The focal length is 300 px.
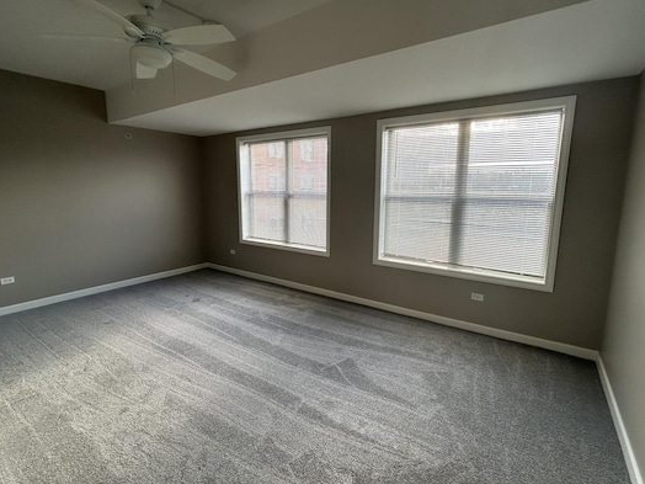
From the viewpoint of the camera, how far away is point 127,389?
7.56 feet

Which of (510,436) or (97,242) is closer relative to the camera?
(510,436)

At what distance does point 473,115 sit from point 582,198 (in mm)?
1210

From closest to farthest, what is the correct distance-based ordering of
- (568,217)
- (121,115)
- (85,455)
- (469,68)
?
(85,455), (469,68), (568,217), (121,115)

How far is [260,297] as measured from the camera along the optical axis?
425 centimetres

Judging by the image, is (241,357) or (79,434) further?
(241,357)

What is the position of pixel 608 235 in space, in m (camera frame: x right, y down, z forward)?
(2.40, -0.06, 2.56)

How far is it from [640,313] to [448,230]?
5.48 feet

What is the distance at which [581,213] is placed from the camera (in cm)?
264

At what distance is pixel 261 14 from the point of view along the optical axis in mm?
2282

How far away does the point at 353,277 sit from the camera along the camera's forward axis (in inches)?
158

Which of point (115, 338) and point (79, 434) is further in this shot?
point (115, 338)

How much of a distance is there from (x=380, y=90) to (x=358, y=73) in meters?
0.51

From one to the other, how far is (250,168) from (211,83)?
7.12ft

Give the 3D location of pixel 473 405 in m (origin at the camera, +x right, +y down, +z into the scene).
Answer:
(1.07, 1.16, 2.18)

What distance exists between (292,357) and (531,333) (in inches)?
90.7

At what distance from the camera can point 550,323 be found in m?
2.87

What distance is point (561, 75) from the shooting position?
7.69 ft

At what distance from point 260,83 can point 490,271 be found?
9.37ft

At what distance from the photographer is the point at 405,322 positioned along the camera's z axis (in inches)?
137

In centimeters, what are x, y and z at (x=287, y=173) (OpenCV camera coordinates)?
(-53, -105, 457)

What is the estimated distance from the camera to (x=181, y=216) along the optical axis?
17.6 feet

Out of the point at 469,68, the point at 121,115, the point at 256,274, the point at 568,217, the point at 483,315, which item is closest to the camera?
the point at 469,68
